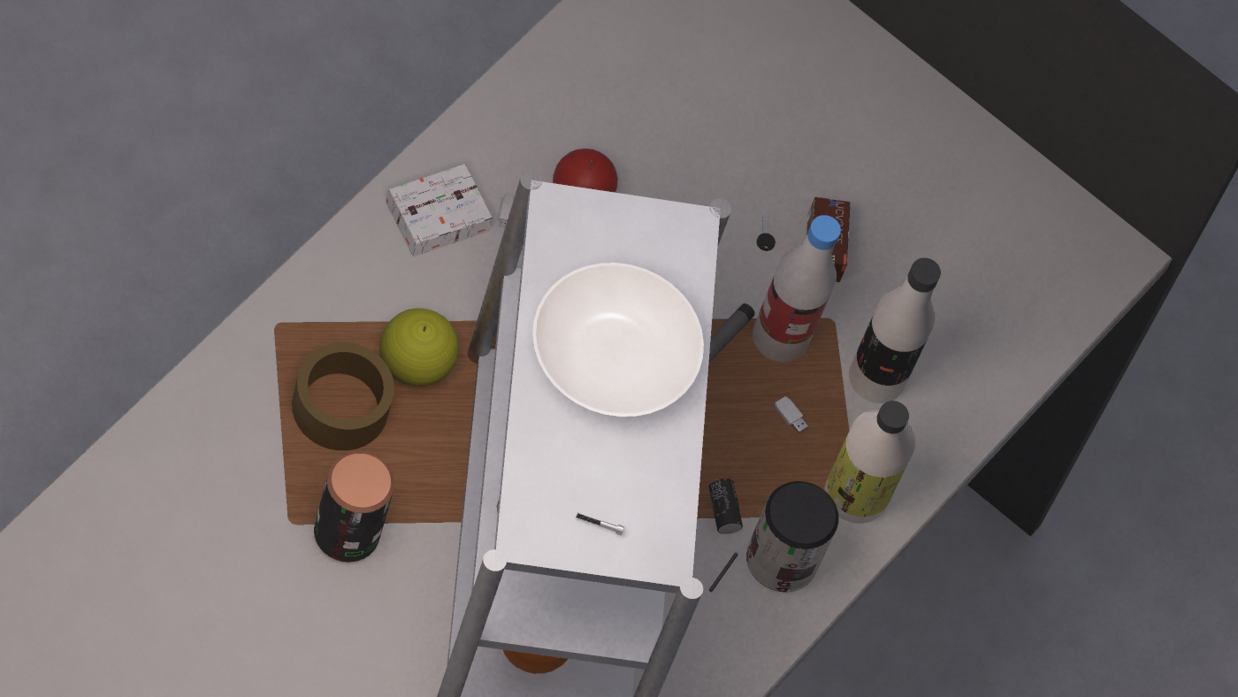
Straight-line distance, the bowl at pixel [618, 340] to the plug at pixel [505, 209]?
approx 0.49m

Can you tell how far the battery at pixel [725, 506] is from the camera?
About 5.13m from the camera.

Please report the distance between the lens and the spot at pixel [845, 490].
Around 5.12m.

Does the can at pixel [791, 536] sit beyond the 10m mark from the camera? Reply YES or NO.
NO

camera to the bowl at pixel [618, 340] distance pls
Roughly 4.80m from the viewpoint.

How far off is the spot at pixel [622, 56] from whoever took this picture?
It's roughly 5.38m from the lens.

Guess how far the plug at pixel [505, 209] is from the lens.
The depth is 5.26m.

